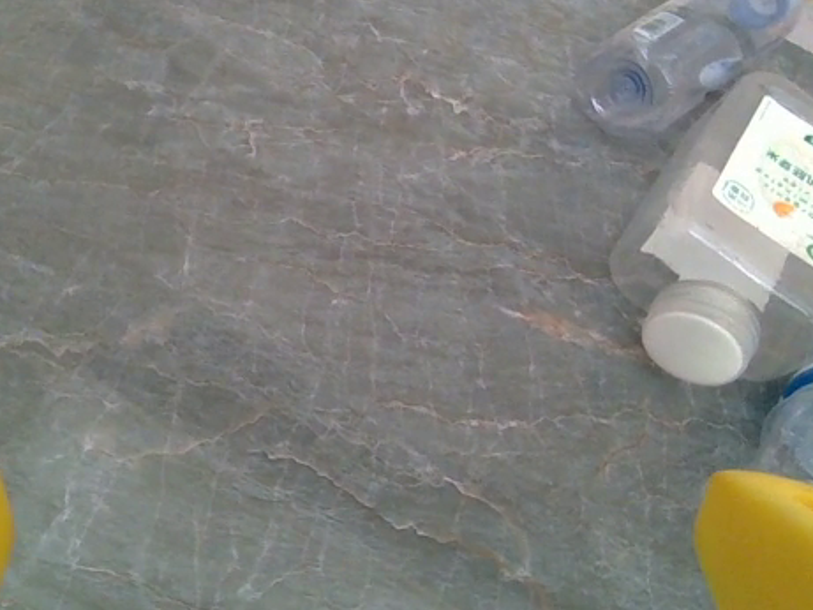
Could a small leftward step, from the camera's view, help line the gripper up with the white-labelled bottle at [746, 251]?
no
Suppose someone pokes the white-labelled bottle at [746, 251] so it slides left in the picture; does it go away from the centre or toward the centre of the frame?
toward the centre
